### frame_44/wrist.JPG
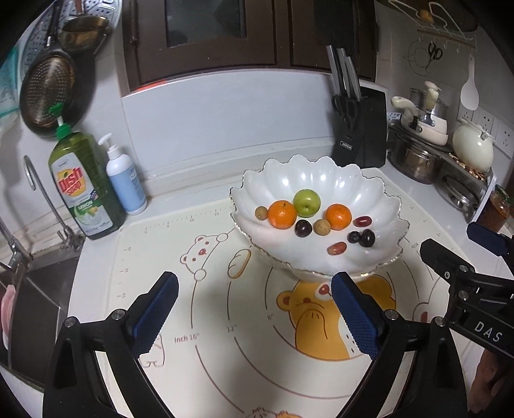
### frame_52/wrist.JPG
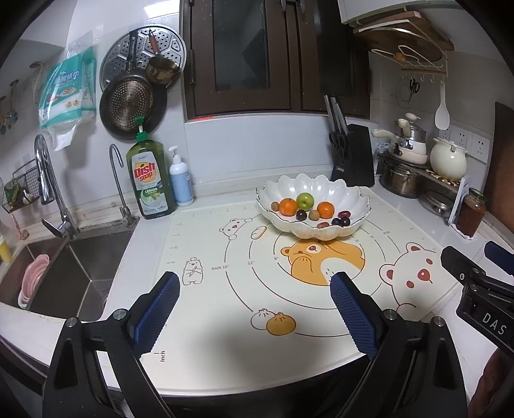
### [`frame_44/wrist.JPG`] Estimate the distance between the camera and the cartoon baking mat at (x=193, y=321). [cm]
22.0 centimeters

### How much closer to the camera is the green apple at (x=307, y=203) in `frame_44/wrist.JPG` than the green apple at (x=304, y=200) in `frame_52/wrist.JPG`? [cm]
17.3 centimeters

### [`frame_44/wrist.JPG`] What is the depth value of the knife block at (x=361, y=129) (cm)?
38.6 centimeters

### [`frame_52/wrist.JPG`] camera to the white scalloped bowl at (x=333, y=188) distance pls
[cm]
54.3 centimeters

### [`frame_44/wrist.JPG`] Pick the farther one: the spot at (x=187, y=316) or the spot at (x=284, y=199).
the spot at (x=284, y=199)

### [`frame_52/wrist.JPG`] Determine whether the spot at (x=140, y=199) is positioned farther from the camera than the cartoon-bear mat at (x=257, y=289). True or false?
true

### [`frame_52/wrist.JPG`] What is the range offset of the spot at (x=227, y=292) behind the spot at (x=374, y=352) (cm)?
25.8 centimeters

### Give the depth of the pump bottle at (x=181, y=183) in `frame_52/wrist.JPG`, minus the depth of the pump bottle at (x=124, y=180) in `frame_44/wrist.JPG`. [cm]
22.1 centimeters

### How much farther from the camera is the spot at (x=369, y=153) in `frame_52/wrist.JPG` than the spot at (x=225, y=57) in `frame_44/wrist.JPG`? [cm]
23.4 centimeters

